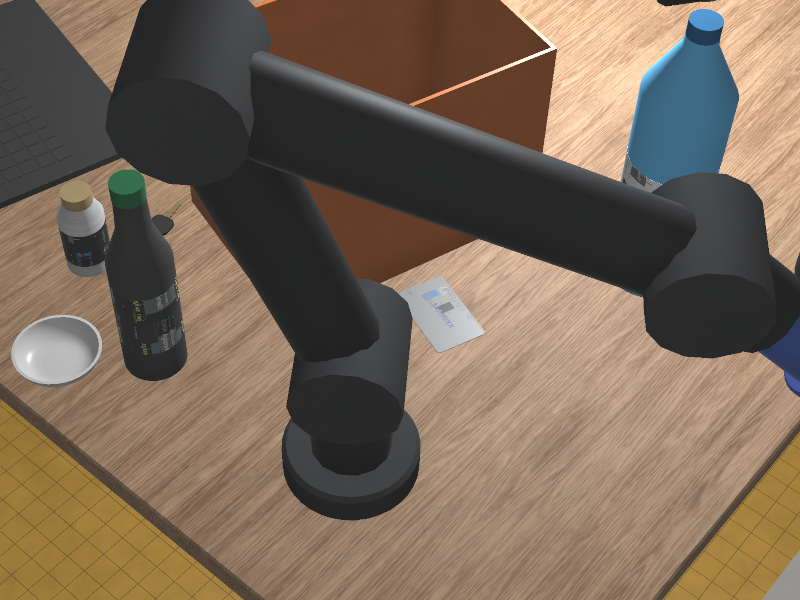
Distance (the spot at pixel x=183, y=250, the key @ x=165, y=220) ... 0.05 meters
est. distance the spot at pixel x=511, y=271 to the card @ x=441, y=314 ... 0.09 meters
depth order the bottle @ x=143, y=284 vs the spot at pixel x=340, y=49 - farther ... the spot at pixel x=340, y=49
estimated 3D distance, the spot at pixel x=541, y=262 to the bottle @ x=143, y=284 ... 0.43 meters
